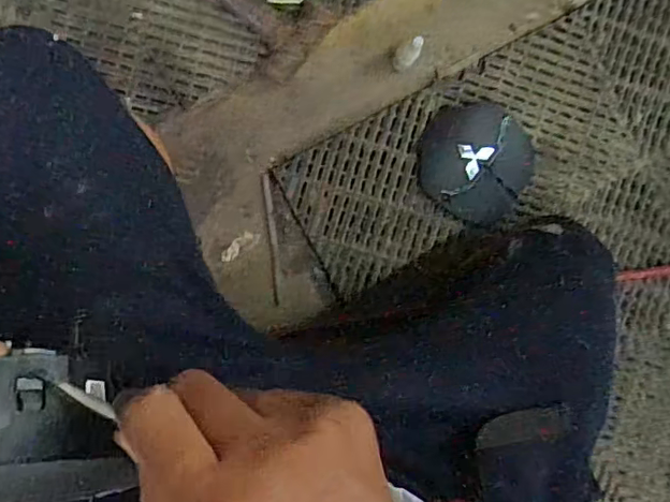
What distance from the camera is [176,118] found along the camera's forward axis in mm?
699

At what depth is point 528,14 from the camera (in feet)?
2.408

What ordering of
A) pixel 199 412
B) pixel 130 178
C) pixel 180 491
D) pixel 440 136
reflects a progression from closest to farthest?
pixel 180 491, pixel 199 412, pixel 130 178, pixel 440 136

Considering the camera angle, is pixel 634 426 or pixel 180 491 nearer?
pixel 180 491

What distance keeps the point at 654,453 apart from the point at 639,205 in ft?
1.048

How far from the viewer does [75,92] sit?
0.415 meters

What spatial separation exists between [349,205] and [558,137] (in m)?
0.265

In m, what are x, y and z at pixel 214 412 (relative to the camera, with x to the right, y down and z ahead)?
(-0.044, 0.059, 0.228)

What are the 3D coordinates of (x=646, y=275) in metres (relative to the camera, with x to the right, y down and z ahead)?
(0.384, 0.030, 0.766)

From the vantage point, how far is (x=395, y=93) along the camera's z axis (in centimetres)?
72.7

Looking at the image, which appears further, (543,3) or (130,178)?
(543,3)

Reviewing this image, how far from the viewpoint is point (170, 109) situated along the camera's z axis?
69.5cm

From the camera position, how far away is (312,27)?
0.693 metres

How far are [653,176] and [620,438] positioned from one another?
12.97 inches

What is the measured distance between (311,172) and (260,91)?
0.108 metres

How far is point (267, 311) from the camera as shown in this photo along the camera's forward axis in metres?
0.739

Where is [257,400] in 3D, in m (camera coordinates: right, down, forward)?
(-0.031, 0.060, 0.249)

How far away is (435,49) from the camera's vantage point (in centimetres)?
73.1

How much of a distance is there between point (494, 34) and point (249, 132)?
31.1 cm

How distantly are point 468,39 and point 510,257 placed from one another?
0.891ft

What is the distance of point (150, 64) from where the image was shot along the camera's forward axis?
686 mm

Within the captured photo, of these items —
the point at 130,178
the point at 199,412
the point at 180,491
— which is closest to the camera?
the point at 180,491

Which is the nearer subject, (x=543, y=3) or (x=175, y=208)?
(x=175, y=208)
